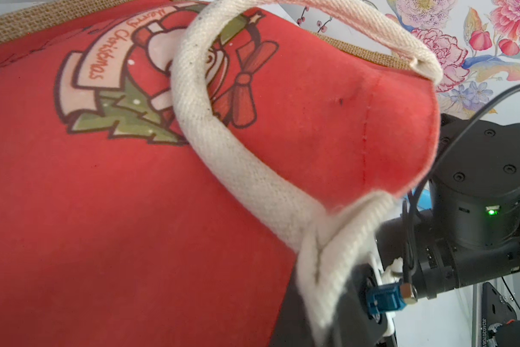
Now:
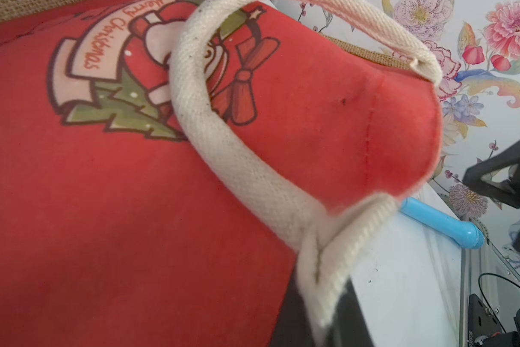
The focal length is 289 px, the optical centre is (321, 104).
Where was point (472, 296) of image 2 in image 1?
[485, 285]
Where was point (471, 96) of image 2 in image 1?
[480, 82]
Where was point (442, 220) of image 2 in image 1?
hidden
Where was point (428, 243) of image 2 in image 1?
hidden
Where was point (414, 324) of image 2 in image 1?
[425, 313]
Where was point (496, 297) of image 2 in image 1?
[511, 285]
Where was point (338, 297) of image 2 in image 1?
on the gripper
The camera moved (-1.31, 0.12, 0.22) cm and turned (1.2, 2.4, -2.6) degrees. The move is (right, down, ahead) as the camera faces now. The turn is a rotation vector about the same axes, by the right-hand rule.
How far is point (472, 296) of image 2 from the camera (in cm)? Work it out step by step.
In image 1: (485, 285)
Lens distortion: small, but non-square pixels can throw off triangulation
Depth by eye ≈ 50.7 cm
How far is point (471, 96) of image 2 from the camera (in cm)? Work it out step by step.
In image 1: (480, 82)
Lens distortion: small
Corrected for the turn = (480, 82) rotated by (-1.2, -2.4, 2.6) degrees = (465, 95)
Shift in x = 465 − 471 = -6 px, too small to triangulate
Depth by eye ≈ 63.5 cm
